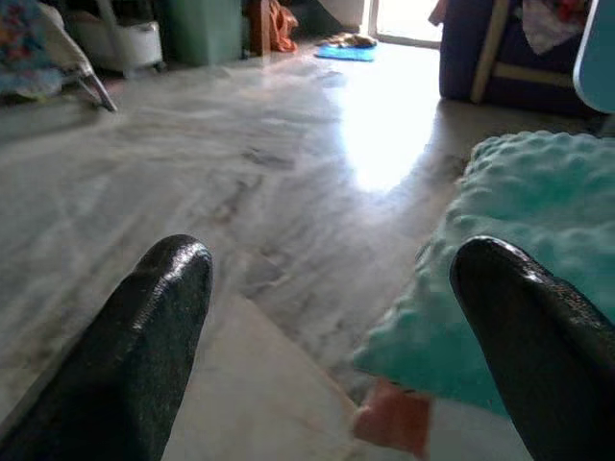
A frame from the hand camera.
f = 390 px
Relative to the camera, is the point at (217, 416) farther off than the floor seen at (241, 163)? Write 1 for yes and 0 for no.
0
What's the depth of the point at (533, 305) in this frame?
2.9in
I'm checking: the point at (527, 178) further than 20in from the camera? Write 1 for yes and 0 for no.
0
